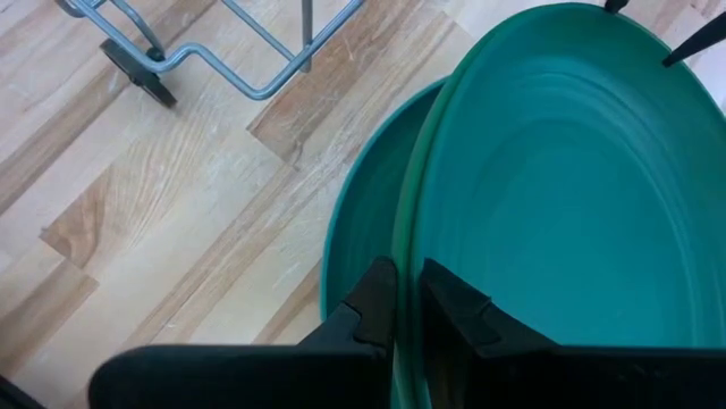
### What's the straight distance from the spot at pixel 10,281 over to the spot at pixel 381,21?
A) 43.7 centimeters
B) 27.7 centimeters
C) 17.5 centimeters
D) 68.9 centimeters
B

### The spot at pixel 180,337 to the spot at pixel 77,31, how far?
A) 42.3 centimeters
B) 19.6 centimeters
B

### For the spot at pixel 180,337 and the spot at pixel 568,16, which is farther from the camera?
A) the spot at pixel 180,337
B) the spot at pixel 568,16
A

### Work out how far the spot at pixel 381,21 is from the camera's viewpoint.
A) 12.9 centimeters
B) 26.0 centimeters
B

